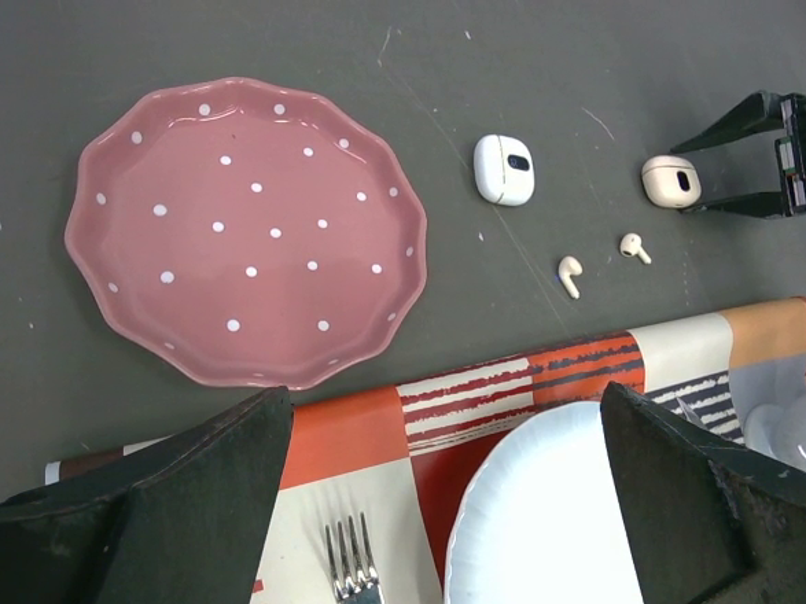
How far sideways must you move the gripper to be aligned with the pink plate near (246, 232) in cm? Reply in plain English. For the pink plate: 11.8 cm left.
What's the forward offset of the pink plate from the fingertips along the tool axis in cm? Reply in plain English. Something like 16.5 cm.
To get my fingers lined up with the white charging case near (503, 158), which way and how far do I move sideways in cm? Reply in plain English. 4.1 cm right, more or less.
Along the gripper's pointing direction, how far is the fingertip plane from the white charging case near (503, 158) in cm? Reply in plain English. About 26.3 cm, forward only.
